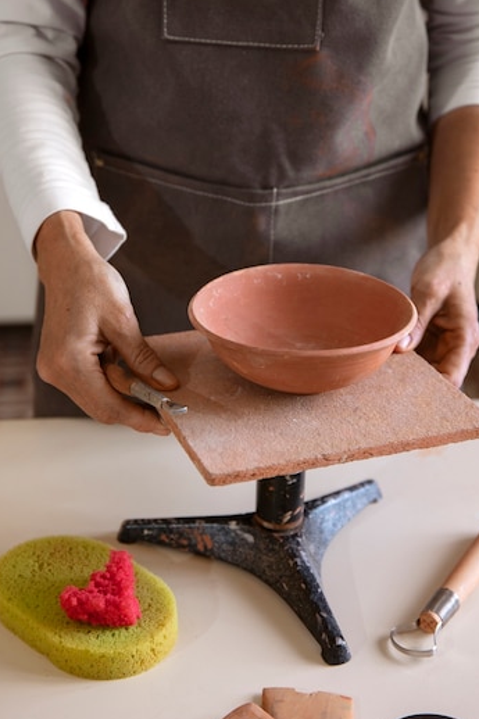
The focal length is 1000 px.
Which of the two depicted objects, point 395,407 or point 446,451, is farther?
point 446,451

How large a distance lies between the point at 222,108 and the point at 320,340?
364mm

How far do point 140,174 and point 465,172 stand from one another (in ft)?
1.29

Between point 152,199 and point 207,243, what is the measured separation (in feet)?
0.29

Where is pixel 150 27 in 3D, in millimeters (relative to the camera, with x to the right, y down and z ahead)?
(-101, -377, 1134)

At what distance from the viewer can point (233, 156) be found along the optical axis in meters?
1.18

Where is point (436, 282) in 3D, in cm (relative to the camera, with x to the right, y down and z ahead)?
(20, -8, 102)

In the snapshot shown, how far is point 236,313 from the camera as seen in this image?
92 centimetres

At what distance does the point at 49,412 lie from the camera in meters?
1.33

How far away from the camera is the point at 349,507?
39.5 inches

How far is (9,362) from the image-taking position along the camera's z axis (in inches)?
108

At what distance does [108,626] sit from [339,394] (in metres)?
0.27

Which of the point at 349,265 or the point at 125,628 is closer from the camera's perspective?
the point at 125,628

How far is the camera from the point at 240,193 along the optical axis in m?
1.19

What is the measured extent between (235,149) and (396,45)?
0.76 feet

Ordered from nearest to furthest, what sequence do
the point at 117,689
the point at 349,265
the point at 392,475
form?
the point at 117,689, the point at 392,475, the point at 349,265

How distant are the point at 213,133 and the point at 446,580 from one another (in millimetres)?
578

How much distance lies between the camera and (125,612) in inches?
32.0

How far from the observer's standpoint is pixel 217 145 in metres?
1.18

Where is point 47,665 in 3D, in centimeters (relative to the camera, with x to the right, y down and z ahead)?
(-15, 25, 81)

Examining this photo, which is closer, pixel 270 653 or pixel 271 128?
pixel 270 653

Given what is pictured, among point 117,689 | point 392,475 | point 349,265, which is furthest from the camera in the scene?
point 349,265

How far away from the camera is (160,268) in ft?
4.15
